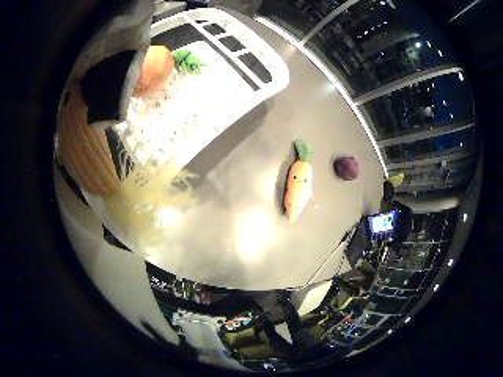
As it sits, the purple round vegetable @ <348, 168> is 3.3 in tall.
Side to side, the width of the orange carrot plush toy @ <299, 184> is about 2.4 in.
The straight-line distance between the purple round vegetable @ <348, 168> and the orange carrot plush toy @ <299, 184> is 9.4 in.
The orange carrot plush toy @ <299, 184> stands 2.3 in high.
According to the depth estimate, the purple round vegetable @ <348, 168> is 14.7 in from the camera.
